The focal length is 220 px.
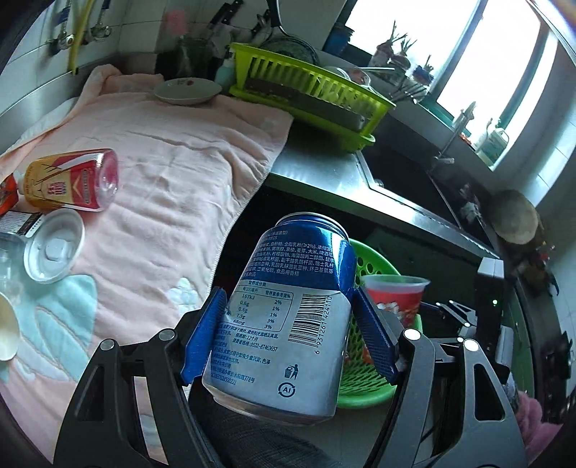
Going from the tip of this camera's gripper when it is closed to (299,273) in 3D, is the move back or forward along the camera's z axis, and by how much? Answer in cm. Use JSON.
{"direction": "back", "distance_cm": 2.5}

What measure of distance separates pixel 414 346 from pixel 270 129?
0.456m

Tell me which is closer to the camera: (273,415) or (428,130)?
(273,415)

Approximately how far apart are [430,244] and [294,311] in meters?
0.527

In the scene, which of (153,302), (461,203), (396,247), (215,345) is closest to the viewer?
(215,345)

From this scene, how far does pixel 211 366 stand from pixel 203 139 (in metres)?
0.362

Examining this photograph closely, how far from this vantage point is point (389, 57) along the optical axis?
1.912 ft

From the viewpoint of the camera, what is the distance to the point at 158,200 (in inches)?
9.20

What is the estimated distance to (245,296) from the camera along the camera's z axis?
10.3 cm

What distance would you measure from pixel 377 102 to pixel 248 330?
0.543m

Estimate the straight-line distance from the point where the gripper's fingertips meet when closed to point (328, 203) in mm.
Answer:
296

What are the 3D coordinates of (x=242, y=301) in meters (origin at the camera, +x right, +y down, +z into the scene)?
(-0.023, 0.033, 0.102)

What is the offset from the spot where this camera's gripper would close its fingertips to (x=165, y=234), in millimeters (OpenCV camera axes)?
(-133, -33, 80)

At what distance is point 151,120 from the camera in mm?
333

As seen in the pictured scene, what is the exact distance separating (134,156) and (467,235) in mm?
884

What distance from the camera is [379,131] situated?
0.762 m

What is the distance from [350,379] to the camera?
0.879ft

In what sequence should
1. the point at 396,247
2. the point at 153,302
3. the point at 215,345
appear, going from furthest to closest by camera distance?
1. the point at 396,247
2. the point at 153,302
3. the point at 215,345

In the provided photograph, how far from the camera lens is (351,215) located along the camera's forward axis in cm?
43.2

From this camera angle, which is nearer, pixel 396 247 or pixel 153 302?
pixel 153 302

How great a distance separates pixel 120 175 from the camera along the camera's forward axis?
23.3 centimetres

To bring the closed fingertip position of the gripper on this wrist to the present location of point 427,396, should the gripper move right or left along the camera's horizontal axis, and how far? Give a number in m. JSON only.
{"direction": "right", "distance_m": 0.041}

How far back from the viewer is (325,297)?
99 millimetres

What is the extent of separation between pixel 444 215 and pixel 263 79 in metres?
0.651

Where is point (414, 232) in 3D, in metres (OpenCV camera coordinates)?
(0.284, 0.000, 0.451)

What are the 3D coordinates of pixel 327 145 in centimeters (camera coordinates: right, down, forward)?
(9.4, -22.1, 52.7)

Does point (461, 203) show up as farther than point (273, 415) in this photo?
Yes
